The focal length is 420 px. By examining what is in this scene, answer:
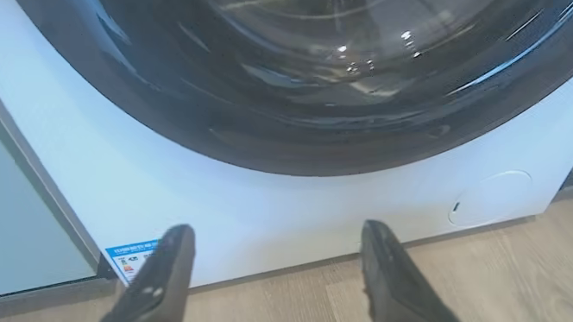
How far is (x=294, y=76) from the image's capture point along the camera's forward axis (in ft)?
1.152

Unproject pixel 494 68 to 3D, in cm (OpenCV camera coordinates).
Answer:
(17.6, -7.8, 35.9)

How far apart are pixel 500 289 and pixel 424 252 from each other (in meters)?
0.109

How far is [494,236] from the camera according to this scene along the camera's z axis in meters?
0.613

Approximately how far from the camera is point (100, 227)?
438mm

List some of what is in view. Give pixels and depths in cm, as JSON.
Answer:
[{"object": "dark round door", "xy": [343, 13], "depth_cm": 34.9}]

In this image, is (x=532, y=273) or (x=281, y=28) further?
(x=532, y=273)

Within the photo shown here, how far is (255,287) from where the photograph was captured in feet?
1.898

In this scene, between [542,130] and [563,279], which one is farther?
[563,279]

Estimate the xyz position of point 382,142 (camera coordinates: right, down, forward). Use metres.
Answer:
(0.086, -0.017, 0.380)

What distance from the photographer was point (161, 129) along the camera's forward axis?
1.091ft

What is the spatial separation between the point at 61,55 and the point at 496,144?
0.431 metres

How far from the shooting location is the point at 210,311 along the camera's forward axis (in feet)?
1.835

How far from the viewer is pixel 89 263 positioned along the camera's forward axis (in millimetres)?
493

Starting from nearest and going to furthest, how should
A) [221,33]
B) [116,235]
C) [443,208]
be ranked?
[221,33] → [116,235] → [443,208]

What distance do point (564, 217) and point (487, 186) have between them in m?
0.210

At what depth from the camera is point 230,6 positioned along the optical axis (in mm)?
322

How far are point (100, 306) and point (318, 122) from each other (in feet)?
1.427
